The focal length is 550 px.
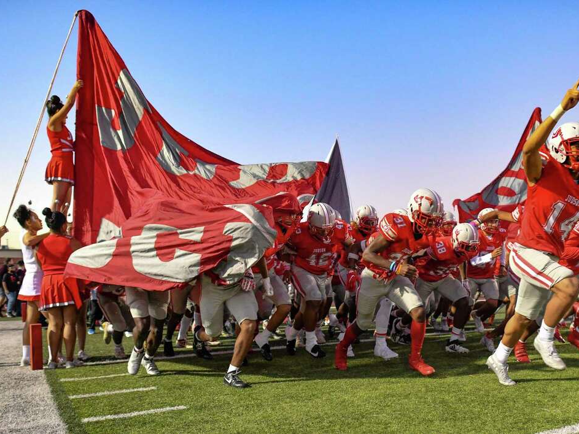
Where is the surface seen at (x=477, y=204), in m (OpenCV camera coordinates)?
(4.87, -0.32, 14.23)

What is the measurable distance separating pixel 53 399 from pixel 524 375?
4982 millimetres

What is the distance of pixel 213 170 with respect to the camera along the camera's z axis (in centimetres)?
942

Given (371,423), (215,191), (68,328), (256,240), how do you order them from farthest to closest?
(215,191) > (68,328) > (256,240) > (371,423)

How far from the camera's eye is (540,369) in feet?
20.7

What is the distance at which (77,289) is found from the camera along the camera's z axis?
764 cm

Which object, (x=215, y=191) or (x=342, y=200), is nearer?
(x=215, y=191)

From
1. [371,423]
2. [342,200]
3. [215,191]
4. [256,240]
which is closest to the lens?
[371,423]

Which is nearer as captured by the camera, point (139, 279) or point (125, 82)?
point (139, 279)

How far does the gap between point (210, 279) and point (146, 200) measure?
2.25 meters

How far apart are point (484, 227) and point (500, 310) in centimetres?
802

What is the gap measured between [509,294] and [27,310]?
25.4 feet

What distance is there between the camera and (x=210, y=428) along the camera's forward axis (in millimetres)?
4565

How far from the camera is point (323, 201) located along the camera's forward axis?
1737 centimetres

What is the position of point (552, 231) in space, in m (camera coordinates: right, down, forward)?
(2.55, 0.14, 5.32)

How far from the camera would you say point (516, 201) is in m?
14.2

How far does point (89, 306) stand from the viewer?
14832 millimetres

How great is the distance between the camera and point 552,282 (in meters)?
5.08

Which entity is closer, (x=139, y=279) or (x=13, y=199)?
(x=139, y=279)

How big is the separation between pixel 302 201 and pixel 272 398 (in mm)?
4761

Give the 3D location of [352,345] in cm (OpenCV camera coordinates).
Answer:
(105, 214, 918)

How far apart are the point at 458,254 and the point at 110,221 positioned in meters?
5.29

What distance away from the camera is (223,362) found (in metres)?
7.88
